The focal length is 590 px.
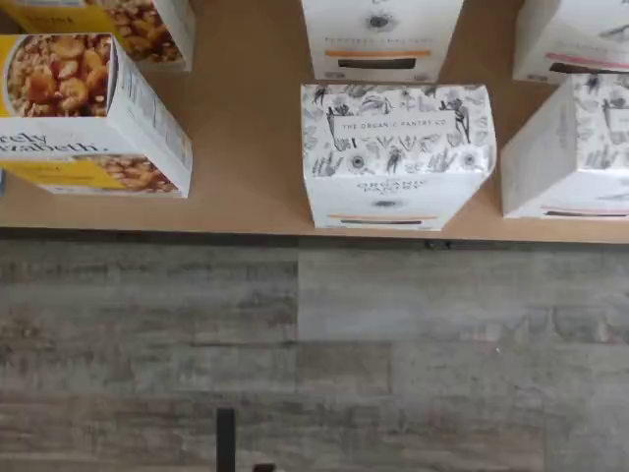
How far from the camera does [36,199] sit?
573 millimetres

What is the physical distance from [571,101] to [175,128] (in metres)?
0.316

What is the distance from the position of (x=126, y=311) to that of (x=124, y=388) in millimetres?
79

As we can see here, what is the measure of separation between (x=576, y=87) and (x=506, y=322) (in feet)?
0.950

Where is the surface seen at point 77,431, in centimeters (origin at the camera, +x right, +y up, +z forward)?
(-25.1, -18.8, 60.9)

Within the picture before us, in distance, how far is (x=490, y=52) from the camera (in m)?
0.586

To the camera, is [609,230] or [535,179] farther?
[609,230]

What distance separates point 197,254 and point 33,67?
289 mm

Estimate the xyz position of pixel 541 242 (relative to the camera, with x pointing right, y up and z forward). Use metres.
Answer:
(0.228, 0.005, 0.623)

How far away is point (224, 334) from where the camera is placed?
2.031 feet

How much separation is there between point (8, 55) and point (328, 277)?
14.06 inches

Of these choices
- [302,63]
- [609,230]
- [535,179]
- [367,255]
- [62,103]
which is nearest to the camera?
[62,103]

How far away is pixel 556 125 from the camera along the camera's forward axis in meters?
0.415

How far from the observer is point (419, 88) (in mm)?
381

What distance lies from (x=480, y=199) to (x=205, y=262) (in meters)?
0.290

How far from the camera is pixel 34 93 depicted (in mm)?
375

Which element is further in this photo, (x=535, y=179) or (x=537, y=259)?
(x=537, y=259)

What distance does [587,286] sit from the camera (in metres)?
0.615

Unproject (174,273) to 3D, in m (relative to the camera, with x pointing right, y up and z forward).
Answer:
(-0.158, -0.029, 0.632)

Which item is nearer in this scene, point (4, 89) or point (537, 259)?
point (4, 89)

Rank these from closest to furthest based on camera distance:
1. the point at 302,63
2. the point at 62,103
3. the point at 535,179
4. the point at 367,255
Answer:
the point at 62,103, the point at 535,179, the point at 302,63, the point at 367,255

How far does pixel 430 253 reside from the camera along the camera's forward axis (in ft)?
2.060

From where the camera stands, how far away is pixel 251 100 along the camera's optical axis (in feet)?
1.909
